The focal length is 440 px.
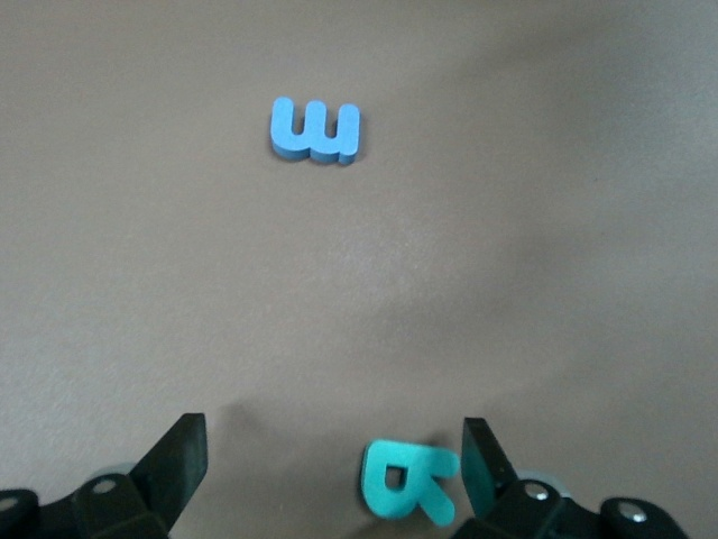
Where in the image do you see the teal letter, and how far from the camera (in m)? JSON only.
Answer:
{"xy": [406, 484], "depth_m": 0.153}

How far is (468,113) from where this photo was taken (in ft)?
0.65

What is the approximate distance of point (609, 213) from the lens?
19.4 cm

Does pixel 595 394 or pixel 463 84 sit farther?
pixel 463 84

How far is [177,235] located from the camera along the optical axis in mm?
169

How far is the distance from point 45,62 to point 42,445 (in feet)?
0.49

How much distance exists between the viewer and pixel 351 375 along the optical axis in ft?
0.54

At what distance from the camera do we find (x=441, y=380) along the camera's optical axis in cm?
16.9

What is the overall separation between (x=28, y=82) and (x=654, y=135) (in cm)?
27.8

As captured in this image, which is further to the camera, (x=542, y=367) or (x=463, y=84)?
(x=463, y=84)

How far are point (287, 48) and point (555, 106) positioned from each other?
5.01 inches

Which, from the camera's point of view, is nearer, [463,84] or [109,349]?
[109,349]

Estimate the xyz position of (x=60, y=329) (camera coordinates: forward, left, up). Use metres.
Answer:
(0.157, 0.110, -0.020)

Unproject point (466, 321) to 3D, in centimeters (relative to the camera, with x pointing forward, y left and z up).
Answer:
(17.6, -4.2, -1.9)

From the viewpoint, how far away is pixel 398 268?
177 mm

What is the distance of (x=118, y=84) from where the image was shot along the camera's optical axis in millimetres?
180

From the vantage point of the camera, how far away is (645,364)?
18.1cm

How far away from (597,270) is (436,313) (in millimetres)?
75
